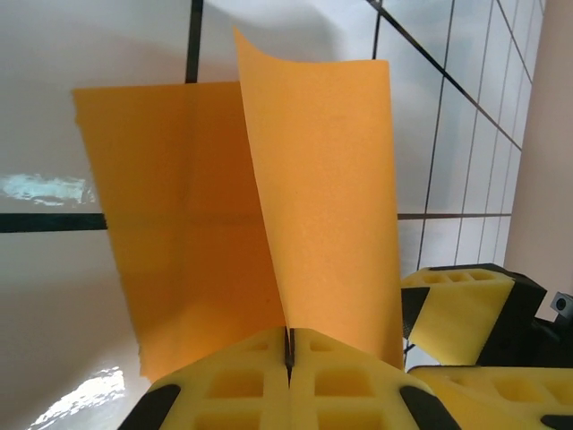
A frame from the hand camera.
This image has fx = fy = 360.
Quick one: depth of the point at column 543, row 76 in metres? 0.541 metres.
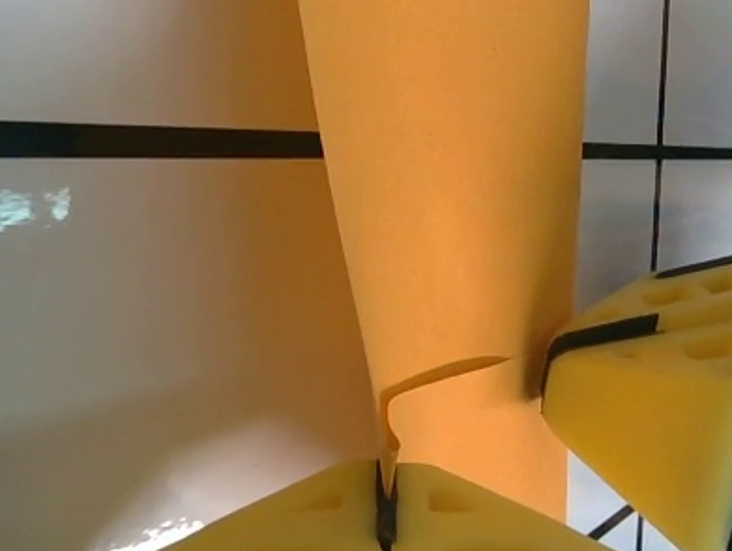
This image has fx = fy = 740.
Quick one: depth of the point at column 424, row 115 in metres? 0.121 metres.
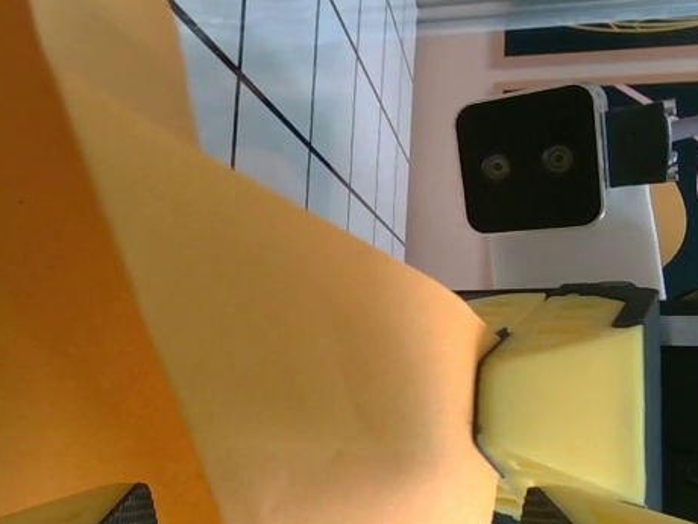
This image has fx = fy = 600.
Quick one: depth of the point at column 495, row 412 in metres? 0.107 metres.
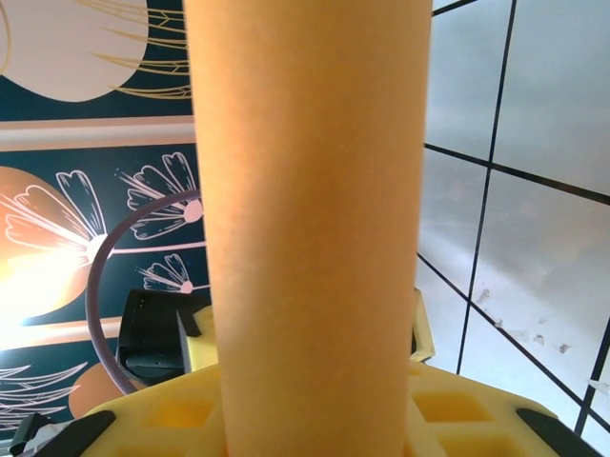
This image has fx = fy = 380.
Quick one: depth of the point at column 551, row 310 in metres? 0.199 metres.
